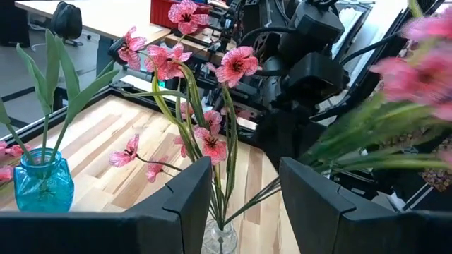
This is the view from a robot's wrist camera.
<question>You're looking through the wrist camera. How would you move to aim straight at the leaf at (73,85)?</question>
<answer>22.8 cm left / 0.4 cm up</answer>
<question>You're looking through the wrist camera. How would you move to aim straight at the blue vase?</question>
<answer>27.8 cm left / 12.6 cm down</answer>
<question>The blue vase: how far in front of the fingers, along the direction the hand points?</question>
<answer>18.6 cm</answer>
<question>What is the depth gap between the gripper fingertips and the leaf at (73,85), along the approach direction only?</question>
<answer>22.2 cm</answer>
<question>How far would the fingers have to move in a straight line to touch the green stem at (19,142)?</question>
<answer>34.7 cm</answer>
